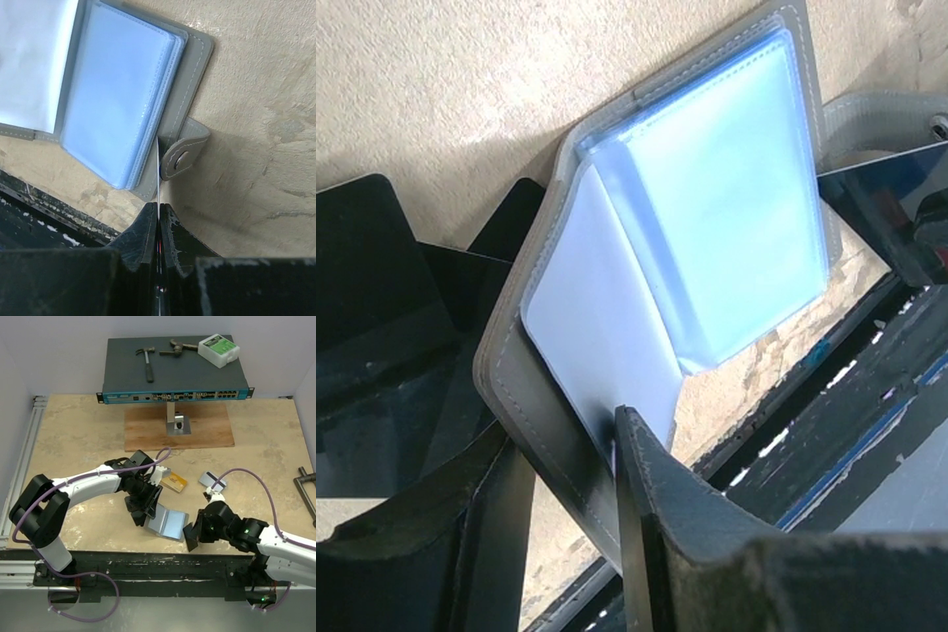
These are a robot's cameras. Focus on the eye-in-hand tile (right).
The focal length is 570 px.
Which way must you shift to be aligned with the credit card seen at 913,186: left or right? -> right
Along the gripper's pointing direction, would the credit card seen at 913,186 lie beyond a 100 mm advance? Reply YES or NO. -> NO
